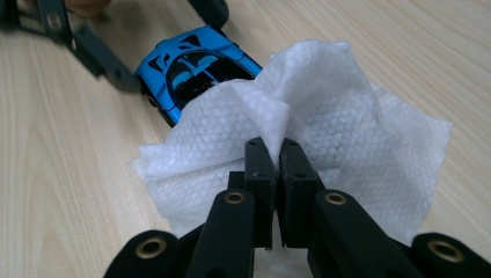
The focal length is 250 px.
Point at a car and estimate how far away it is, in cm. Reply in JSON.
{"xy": [197, 60], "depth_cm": 15.7}
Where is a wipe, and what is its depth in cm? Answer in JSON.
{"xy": [372, 141], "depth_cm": 10.2}
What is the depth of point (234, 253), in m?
0.05
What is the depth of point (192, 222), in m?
0.11
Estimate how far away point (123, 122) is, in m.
0.17
